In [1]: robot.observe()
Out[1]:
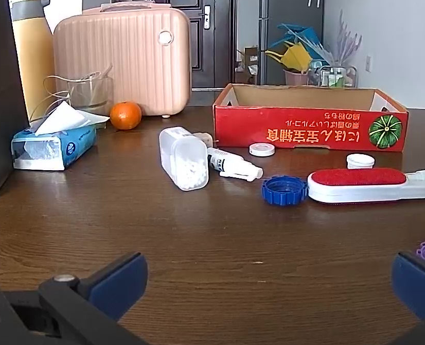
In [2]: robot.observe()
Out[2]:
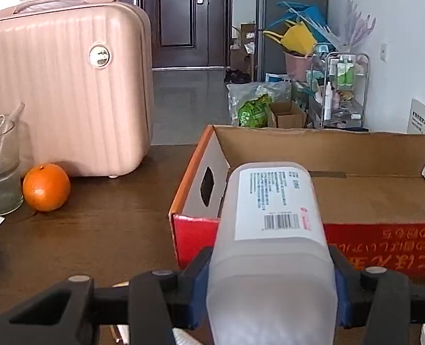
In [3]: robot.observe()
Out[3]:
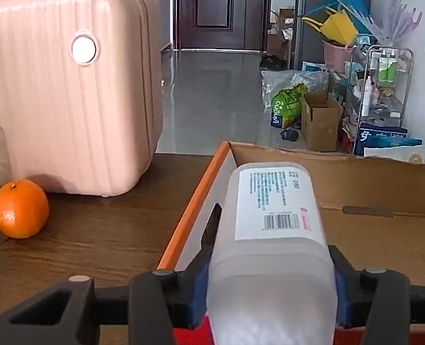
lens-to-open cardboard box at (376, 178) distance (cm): 38.2
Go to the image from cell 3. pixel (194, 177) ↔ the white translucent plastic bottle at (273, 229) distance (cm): 36.3
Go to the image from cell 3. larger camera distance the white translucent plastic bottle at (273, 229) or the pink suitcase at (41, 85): pink suitcase
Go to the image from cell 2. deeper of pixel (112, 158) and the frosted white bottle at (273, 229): pixel (112, 158)
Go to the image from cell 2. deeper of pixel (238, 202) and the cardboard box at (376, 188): cardboard box at (376, 188)
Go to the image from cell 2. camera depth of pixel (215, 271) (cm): 11.2
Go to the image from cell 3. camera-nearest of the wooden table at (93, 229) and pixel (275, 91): wooden table at (93, 229)
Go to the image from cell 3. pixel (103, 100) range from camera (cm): 36.4
